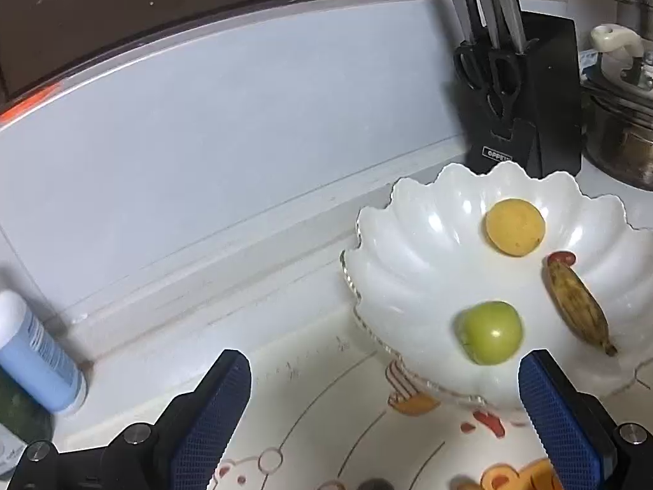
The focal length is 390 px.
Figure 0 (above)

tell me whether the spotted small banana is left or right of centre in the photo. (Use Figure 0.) right
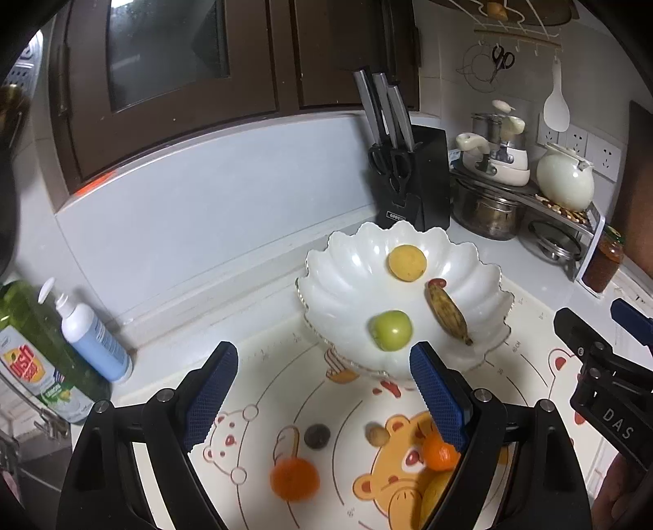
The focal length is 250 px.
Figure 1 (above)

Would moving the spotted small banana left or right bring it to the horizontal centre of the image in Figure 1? left
